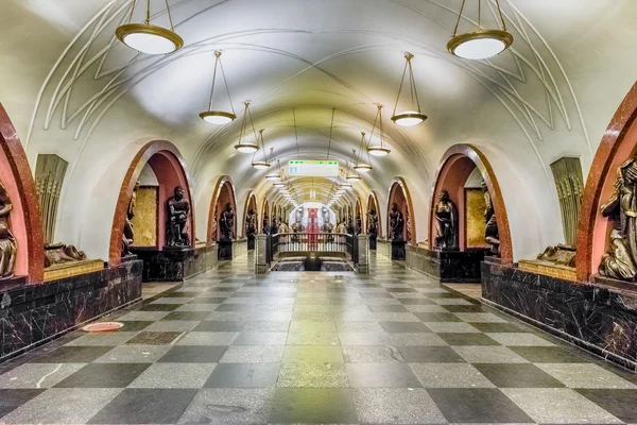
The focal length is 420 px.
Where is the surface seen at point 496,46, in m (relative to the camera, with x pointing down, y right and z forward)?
(-1.84, 1.97, 4.63)

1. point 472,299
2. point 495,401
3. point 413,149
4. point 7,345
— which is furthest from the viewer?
point 413,149

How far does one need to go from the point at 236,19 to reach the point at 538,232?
21.5 feet

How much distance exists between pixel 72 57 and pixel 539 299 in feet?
23.3

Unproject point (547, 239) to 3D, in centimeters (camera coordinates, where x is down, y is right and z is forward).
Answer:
(50, 420, 768)

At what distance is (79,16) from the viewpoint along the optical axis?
5082mm

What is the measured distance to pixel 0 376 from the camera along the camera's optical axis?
149 inches

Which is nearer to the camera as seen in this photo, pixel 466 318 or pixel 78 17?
pixel 78 17

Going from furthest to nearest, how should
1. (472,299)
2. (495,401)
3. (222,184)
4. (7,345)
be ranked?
(222,184) > (472,299) > (7,345) > (495,401)

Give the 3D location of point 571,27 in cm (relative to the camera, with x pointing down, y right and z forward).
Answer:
(-218, 298, 493)

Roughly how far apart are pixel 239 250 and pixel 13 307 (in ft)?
49.6

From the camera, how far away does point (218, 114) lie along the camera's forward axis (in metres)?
7.73

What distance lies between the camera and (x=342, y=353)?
4.44 meters

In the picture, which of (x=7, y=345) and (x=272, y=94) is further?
(x=272, y=94)

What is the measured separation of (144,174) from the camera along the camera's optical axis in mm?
10484

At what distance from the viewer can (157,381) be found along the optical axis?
3.60 meters

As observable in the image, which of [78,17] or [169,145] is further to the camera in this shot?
[169,145]

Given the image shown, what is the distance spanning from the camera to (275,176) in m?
17.6

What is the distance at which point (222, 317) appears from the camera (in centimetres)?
621

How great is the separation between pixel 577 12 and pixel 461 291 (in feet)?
18.8

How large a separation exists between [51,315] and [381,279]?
7.48 metres

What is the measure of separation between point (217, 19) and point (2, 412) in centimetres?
568

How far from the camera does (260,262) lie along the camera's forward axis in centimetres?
1227
